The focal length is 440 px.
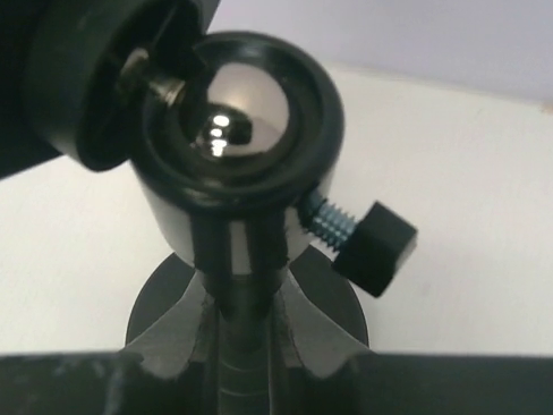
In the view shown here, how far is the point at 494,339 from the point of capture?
204mm

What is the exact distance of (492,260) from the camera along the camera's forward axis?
218mm

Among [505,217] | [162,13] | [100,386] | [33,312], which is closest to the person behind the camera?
[100,386]

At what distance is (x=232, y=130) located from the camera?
6.4 cm

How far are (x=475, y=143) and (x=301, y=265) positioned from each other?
0.380 feet

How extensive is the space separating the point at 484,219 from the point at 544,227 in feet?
0.088

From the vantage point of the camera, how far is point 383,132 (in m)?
0.255

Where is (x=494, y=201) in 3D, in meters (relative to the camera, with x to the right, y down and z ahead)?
(0.110, -0.003, 0.229)

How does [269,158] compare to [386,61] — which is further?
[386,61]

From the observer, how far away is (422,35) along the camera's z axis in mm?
236

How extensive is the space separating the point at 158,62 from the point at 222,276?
40 millimetres

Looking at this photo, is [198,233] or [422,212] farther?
[422,212]

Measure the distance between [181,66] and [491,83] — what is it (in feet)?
0.743

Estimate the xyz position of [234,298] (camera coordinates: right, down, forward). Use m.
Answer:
(-0.010, 0.021, 0.103)

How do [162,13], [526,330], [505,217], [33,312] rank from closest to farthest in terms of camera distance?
[162,13], [526,330], [505,217], [33,312]

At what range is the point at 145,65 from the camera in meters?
0.063

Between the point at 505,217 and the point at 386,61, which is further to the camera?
the point at 386,61

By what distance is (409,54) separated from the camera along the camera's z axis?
0.823 feet

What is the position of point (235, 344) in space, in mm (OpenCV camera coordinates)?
(-12, 41, 130)

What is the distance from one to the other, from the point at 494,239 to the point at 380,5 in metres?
0.130

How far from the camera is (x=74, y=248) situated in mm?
259

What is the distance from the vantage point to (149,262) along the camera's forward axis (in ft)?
0.809

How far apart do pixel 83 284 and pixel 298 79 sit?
22.1 centimetres
